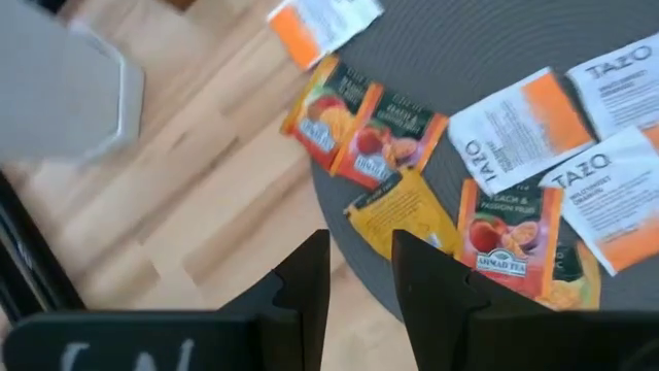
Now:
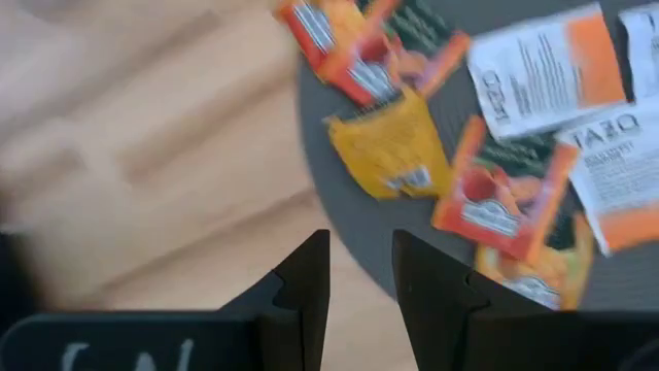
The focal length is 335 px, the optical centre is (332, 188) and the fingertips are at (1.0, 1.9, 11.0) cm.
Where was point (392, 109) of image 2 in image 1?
[395, 188]
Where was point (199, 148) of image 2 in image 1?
[244, 248]
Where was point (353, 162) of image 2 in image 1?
[373, 239]
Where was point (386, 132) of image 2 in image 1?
[394, 208]
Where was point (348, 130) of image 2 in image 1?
[362, 214]
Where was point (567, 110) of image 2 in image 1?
[544, 160]
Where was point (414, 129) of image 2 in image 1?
[417, 201]
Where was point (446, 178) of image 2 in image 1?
[454, 238]
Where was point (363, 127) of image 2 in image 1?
[373, 207]
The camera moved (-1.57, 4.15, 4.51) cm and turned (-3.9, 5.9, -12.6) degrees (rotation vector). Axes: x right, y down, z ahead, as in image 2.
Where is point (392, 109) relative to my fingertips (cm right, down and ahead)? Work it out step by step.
Match in image 1: (395, 188)
Lens distortion: small
With the camera's turn undone = (395, 188) rotated by (3.9, -5.9, 12.6) degrees = (361, 175)
Disparity in y = 175 - 109 = 66 px
Pixels from centre = 175 - 188 = -13 px
Depth = (focal length * move down - pixels from centre * move ahead) / disparity = (335 * 4.15 - (-13) * 4.51) / 66 = (1390.25 - (-58.63)) / 66 = 1448.88 / 66 = 22.0 cm
Right of the camera = (x - centre x) * depth / focal length = (392 - 332) * 22.0 / 335 = 3.9 cm
Down from the camera = (y - centre y) * depth / focal length = (109 - 188) * 22.0 / 335 = -5.2 cm
Offset = (right, down, depth) - fingertips = (3.9, -5.2, 22.0) - (1.0, 1.9, 11.0) = (2.9, -7.1, 11.0) cm
Would the fingertips close on that exact spot? no
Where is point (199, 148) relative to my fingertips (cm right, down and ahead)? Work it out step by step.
Match in image 1: (244, 248)
Lens distortion: small
With the camera's turn undone = (244, 248) rotated by (3.9, -5.9, 12.6) degrees = (198, 202)
Disparity in y = 202 - 148 = 54 px
Pixels from centre = 202 - 188 = 14 px
Depth = (focal length * move down - pixels from centre * move ahead) / disparity = (335 * 4.15 - 14 * 4.51) / 54 = (1390.25 - 63.14) / 54 = 1327.11 / 54 = 24.6 cm
Right of the camera = (x - centre x) * depth / focal length = (199 - 332) * 24.6 / 335 = -9.8 cm
Down from the camera = (y - centre y) * depth / focal length = (148 - 188) * 24.6 / 335 = -2.9 cm
Offset = (right, down, depth) - fingertips = (-9.8, -2.9, 24.6) - (1.0, 1.9, 11.0) = (-10.8, -4.8, 13.6) cm
Would the fingertips close on that exact spot? no
